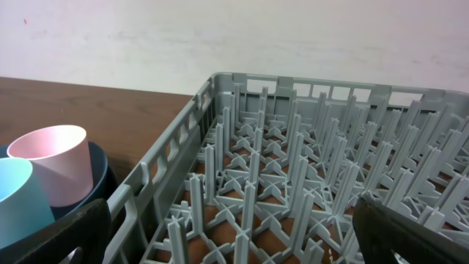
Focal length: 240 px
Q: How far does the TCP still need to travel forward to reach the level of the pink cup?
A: Around 14 cm forward.
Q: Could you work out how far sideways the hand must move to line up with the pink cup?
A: 19 cm to the left, approximately.
